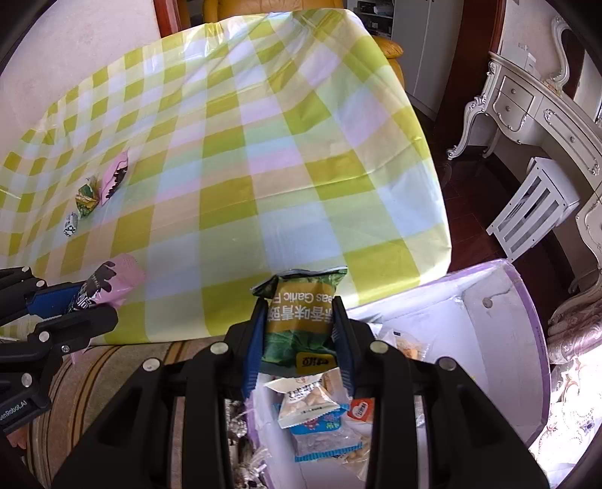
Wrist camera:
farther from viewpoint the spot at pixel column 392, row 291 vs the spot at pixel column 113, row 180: spot at pixel column 113, row 180
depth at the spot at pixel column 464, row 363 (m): 0.240
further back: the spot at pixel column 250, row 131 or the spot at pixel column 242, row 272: spot at pixel column 250, row 131
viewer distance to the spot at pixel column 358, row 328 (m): 0.093
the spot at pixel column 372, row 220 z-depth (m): 0.195
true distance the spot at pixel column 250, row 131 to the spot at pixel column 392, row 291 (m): 0.253
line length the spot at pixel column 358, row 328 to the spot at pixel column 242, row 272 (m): 0.108
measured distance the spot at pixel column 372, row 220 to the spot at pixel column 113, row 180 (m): 0.316
